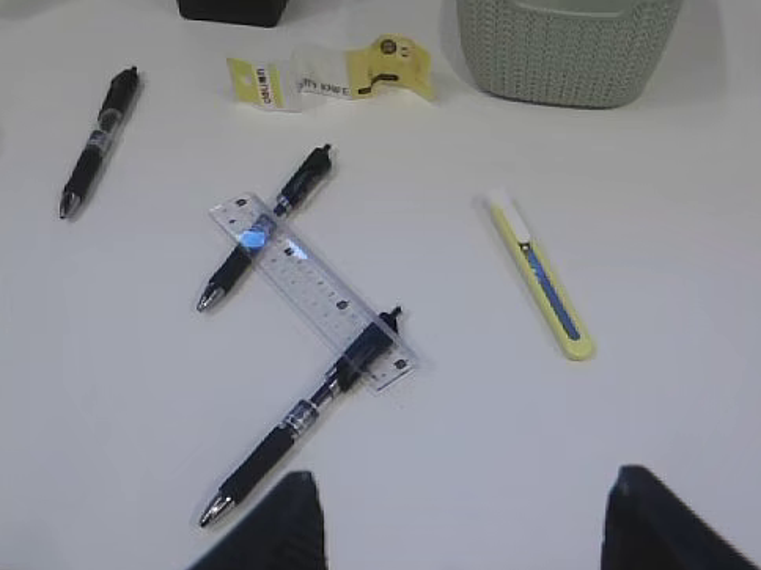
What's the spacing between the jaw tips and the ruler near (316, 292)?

The fingertips are 302 millimetres from the ruler near (316, 292).

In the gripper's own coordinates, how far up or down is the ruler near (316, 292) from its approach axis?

The TCP, moving up or down in the tool frame to center on the ruler near (316, 292), needs to go 78 millimetres down.

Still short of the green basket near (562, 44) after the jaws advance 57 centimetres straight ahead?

no

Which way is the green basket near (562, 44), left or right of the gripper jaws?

Pretty sure it's right.

